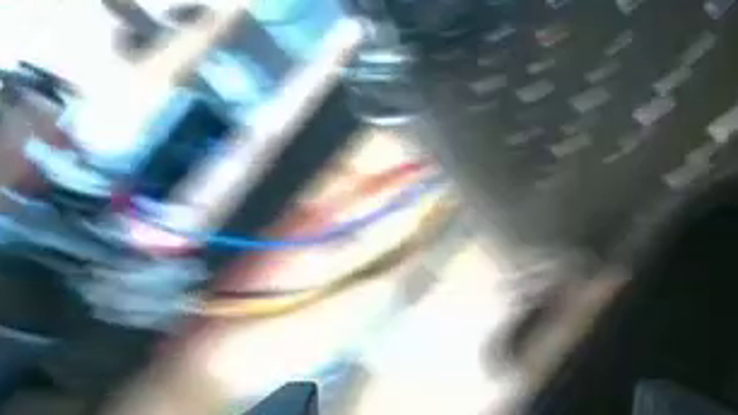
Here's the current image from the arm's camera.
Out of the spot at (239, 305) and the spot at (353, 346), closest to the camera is the spot at (353, 346).
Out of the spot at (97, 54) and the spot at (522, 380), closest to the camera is the spot at (522, 380).
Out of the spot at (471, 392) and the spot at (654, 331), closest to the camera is the spot at (654, 331).
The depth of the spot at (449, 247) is 18.1 inches.
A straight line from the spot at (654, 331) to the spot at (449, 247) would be 10.7 inches long.
